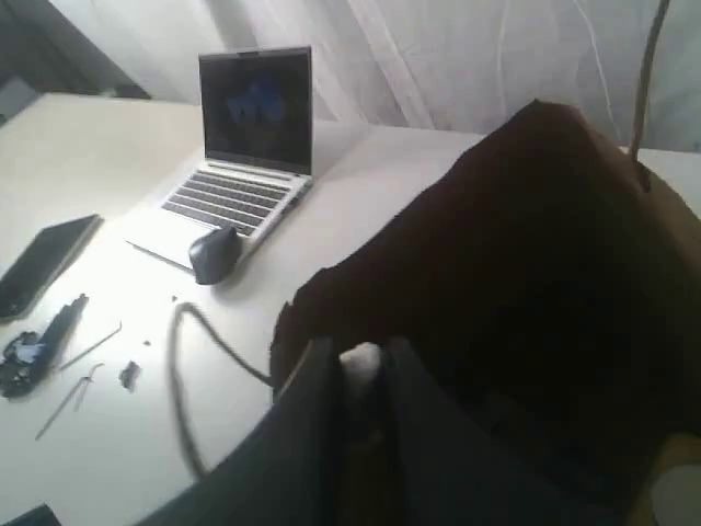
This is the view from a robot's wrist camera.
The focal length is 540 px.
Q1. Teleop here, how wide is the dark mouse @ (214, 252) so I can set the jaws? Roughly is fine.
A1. Roughly 79 mm

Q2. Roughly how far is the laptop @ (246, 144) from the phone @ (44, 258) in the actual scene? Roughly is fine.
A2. Roughly 440 mm

